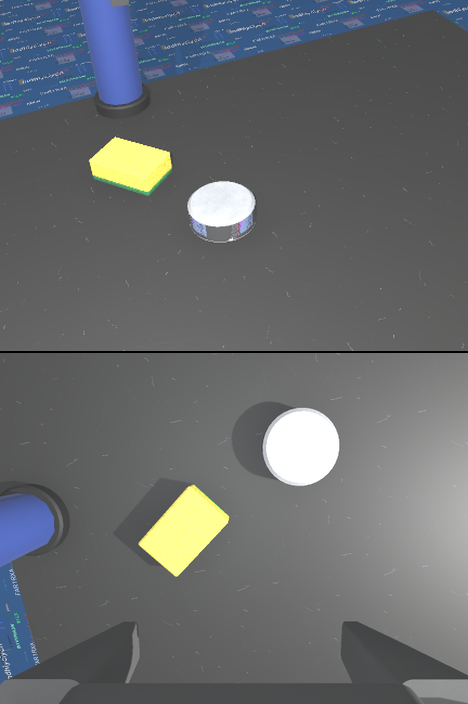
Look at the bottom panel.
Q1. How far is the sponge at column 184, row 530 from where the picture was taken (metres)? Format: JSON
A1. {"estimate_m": 0.419}

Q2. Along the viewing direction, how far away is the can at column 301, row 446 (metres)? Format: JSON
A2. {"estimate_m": 0.392}

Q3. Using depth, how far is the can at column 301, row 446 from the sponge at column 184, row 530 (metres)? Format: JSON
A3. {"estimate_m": 0.163}

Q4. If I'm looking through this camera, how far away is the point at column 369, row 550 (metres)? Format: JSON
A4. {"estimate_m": 0.451}

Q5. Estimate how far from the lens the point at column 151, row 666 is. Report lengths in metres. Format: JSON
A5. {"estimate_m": 0.500}

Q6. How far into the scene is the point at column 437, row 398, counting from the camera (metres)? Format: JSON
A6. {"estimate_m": 0.408}

